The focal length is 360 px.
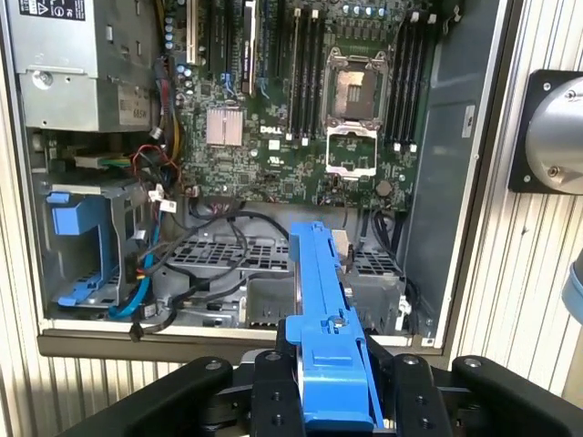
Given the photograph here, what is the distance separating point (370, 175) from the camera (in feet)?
1.462

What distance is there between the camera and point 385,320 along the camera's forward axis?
40.8cm

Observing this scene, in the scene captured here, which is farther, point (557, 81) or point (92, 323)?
point (557, 81)

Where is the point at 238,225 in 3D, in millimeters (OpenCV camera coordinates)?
(-73, 2, 503)

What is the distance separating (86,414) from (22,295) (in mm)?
369

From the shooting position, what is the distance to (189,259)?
0.440 meters

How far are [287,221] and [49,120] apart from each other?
0.297 metres

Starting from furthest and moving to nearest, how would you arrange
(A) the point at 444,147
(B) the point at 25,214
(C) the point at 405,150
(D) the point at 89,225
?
(C) the point at 405,150, (A) the point at 444,147, (D) the point at 89,225, (B) the point at 25,214

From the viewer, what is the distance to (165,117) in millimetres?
385

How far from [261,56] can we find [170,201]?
8.10 inches

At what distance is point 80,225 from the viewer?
0.346 meters

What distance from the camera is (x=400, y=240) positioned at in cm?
52.5

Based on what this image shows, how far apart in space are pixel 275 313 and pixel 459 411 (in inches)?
12.68

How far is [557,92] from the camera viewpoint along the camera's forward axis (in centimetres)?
46.1

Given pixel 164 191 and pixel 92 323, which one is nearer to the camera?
pixel 92 323

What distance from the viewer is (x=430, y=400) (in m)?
0.090

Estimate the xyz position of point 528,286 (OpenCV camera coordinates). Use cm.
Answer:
(36.9, 9.8, 55.4)

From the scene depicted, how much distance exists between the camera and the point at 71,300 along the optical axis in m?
0.355

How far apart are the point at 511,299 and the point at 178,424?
1.963 feet

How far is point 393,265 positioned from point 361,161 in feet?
0.467

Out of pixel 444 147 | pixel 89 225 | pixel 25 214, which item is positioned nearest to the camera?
pixel 25 214

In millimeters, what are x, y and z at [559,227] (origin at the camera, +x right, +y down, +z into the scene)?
(399, 5, 530)

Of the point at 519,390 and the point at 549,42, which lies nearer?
the point at 519,390
